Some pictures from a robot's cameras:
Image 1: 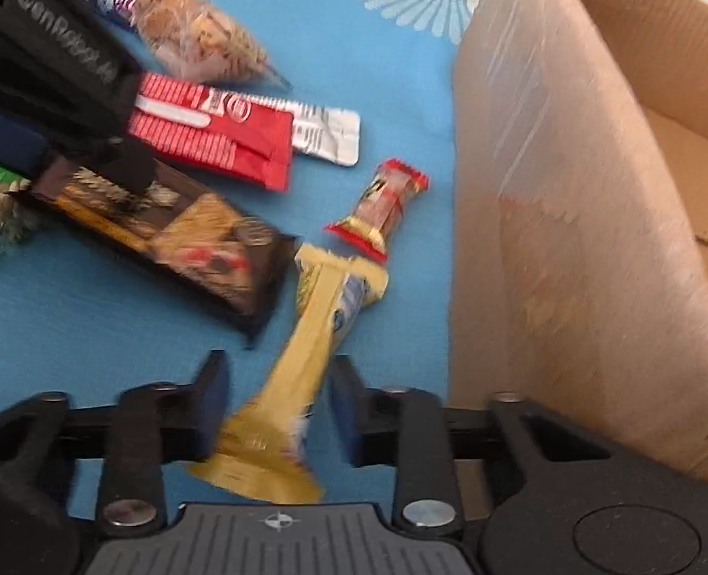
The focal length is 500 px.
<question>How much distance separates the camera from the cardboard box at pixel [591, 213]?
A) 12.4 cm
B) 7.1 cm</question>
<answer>A</answer>
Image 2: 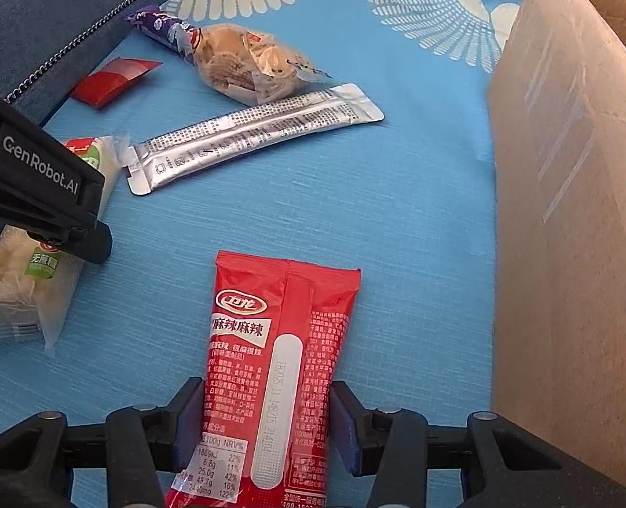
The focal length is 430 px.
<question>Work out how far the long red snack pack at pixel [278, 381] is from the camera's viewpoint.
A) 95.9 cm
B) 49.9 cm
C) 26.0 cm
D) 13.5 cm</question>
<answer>D</answer>
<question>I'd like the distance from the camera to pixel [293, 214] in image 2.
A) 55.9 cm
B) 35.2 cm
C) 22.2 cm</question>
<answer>C</answer>
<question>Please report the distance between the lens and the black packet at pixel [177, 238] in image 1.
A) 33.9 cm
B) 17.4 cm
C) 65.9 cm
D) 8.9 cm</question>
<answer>B</answer>
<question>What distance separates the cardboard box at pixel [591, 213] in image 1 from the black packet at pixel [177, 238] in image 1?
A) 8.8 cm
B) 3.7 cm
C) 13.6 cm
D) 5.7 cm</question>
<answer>C</answer>
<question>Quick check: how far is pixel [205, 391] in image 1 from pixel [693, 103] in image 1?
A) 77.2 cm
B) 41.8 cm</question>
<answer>B</answer>
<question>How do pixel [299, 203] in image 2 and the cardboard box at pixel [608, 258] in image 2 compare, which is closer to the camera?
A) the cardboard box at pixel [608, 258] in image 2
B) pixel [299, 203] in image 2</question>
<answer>A</answer>
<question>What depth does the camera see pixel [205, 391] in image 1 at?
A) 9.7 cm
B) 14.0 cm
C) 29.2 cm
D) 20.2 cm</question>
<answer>A</answer>
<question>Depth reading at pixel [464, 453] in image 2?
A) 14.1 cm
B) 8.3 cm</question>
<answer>B</answer>
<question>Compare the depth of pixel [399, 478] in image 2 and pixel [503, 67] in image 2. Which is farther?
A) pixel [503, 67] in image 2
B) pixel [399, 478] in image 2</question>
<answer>A</answer>
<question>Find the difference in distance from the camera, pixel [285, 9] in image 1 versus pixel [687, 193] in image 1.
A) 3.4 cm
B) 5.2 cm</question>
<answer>B</answer>
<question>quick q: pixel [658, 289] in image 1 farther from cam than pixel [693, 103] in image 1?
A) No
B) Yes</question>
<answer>A</answer>
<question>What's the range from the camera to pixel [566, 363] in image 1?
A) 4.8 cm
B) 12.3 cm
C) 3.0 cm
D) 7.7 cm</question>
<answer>B</answer>
